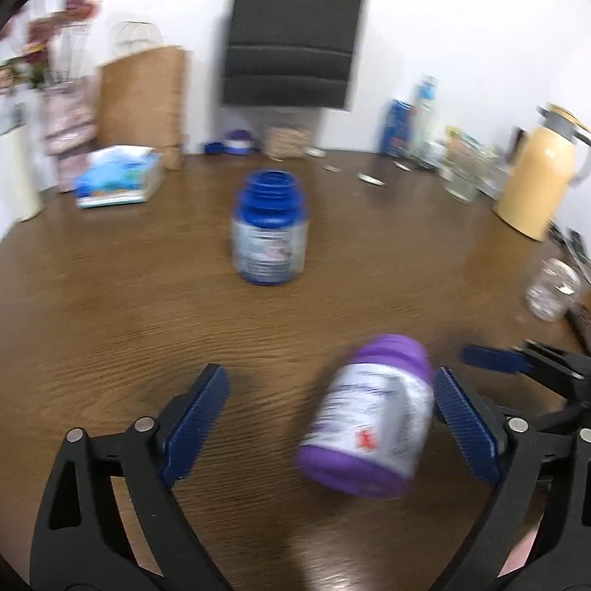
Prompt: To drag the tissue box at pixel (151, 171) away from the centre of the photo, which way should it be pulled, left or right?
Response: Left.

Prompt: Rotate the picture 90 degrees anticlockwise: which edge, top or bottom, is the tissue box at pixel (151, 171) now closer to?
Response: Bottom.

